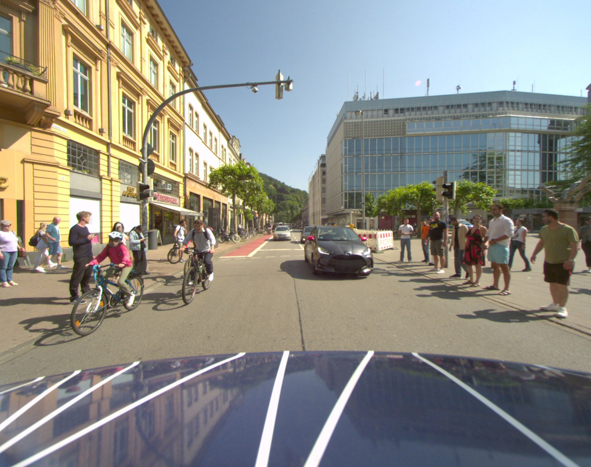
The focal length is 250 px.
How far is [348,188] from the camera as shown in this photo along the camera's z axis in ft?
193

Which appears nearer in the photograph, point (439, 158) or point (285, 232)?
point (285, 232)

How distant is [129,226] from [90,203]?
9.57 ft

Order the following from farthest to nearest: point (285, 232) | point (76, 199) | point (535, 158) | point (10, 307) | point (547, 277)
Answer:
point (535, 158)
point (285, 232)
point (76, 199)
point (10, 307)
point (547, 277)

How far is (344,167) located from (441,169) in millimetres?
21701

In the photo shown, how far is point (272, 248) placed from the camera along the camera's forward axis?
17.4 metres

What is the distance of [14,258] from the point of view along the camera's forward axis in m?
6.06

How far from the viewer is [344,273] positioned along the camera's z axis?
852 cm

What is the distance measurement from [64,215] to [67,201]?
62 cm

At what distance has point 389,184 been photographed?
192 ft

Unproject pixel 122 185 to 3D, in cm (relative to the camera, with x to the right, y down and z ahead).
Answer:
(-957, -263, 1344)

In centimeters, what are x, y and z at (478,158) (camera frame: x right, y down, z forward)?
(4047, -1662, 5643)

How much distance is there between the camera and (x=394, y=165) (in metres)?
58.0

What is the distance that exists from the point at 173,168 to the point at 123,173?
19.9ft

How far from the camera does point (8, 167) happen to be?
8.20 m

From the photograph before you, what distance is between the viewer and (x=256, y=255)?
13.6 meters

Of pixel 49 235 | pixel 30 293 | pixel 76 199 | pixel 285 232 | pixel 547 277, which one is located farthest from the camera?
pixel 285 232

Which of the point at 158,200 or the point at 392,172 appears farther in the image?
the point at 392,172

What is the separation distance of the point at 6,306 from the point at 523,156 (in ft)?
254

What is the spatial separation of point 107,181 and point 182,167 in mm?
9574

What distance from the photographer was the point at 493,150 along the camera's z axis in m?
55.4

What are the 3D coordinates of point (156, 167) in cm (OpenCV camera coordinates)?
(-973, -463, 1704)

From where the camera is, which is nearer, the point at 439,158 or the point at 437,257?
the point at 437,257
